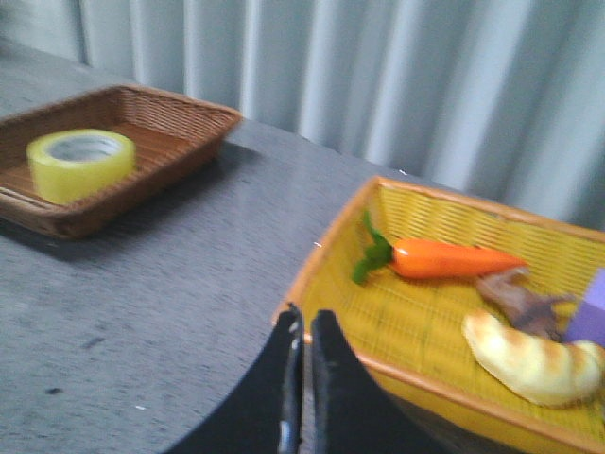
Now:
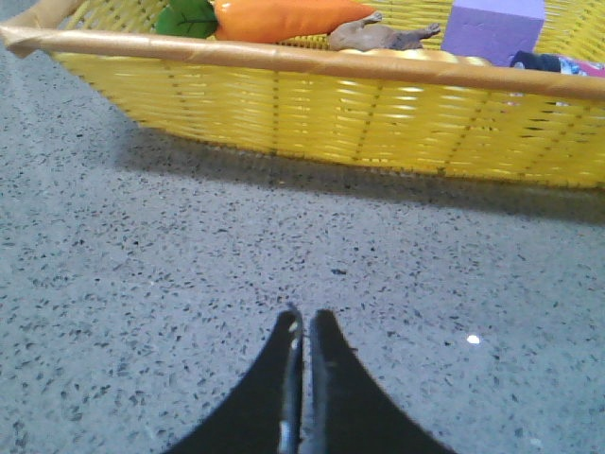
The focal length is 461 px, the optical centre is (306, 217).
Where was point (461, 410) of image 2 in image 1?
out of view
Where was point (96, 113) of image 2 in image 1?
hidden
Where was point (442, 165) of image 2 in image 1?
out of view
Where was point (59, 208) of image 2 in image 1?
hidden
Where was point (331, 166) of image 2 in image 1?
[454, 426]
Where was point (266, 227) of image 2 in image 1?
out of view
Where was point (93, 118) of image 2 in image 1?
hidden
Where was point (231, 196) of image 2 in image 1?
hidden
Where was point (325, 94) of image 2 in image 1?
[453, 407]
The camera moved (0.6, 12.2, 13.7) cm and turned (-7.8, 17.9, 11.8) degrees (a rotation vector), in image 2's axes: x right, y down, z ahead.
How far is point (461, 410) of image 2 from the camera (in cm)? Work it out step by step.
Match in image 1: out of view, so can't triangulate
Depth by eye: about 15.2 cm
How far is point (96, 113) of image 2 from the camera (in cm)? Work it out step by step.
Match in image 1: hidden, so can't triangulate
Depth by eye: about 27.9 cm
